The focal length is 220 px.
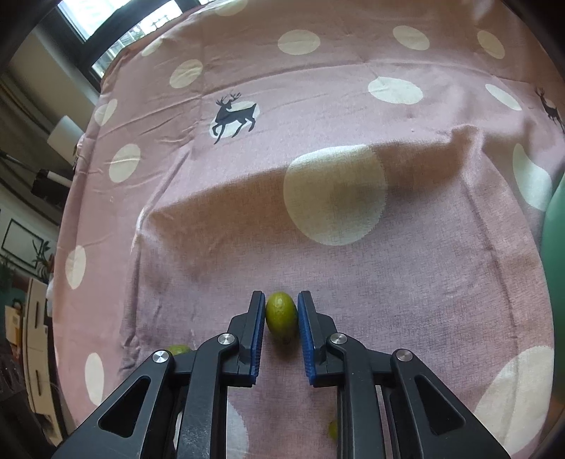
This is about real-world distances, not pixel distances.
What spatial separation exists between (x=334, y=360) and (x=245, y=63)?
14.62 inches

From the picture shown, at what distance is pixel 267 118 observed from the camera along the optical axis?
20.7 cm

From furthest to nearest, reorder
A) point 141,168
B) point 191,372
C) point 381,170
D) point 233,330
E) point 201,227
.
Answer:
point 141,168, point 201,227, point 381,170, point 233,330, point 191,372

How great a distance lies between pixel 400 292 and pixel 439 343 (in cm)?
3.7

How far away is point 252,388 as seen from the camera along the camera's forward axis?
0.11m

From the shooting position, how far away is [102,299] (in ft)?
0.62

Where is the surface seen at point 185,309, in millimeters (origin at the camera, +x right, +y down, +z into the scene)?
(-70, 50, 145)

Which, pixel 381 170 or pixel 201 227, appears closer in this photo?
pixel 381 170

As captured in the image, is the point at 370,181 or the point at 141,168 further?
the point at 141,168

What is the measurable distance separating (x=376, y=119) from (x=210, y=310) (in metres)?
0.21

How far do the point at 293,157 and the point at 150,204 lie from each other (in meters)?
0.14

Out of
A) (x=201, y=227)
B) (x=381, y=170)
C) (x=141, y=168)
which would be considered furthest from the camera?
(x=141, y=168)

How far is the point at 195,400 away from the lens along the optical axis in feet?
0.15

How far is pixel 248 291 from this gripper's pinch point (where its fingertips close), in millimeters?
24

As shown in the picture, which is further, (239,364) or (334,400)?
(334,400)

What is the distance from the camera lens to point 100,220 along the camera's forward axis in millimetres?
239

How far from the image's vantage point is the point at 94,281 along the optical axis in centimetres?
20.6

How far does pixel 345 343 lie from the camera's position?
7.5 centimetres

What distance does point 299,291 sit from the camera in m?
0.13

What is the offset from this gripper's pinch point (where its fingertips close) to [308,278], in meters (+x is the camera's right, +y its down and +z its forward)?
(0.016, -0.014, 0.000)

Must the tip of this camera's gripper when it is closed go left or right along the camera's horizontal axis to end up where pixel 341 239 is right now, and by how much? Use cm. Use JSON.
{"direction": "right", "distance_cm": 3.6}

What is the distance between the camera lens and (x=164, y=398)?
49 millimetres

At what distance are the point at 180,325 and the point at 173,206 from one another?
0.09m

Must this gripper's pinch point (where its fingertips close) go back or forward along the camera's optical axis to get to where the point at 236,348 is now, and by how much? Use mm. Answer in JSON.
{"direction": "back", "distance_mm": 54}

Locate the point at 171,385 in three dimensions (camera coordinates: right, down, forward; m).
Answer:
(-0.039, 0.051, 0.057)

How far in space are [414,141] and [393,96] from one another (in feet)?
0.39

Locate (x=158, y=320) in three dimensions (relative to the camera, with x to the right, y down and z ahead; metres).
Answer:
(-0.092, 0.059, 0.137)
